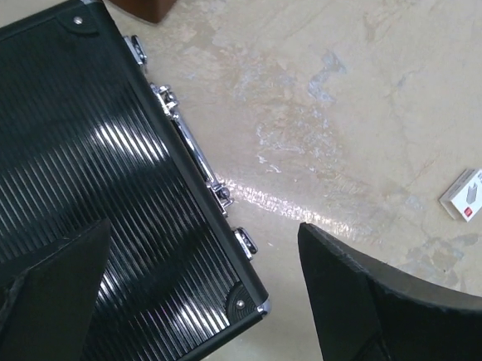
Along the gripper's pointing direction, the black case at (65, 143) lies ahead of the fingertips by 10cm.
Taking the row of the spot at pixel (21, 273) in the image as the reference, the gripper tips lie above it.
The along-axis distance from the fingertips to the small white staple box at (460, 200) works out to 12cm.
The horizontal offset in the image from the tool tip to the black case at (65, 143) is 11cm left.
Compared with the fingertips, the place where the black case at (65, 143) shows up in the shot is higher.
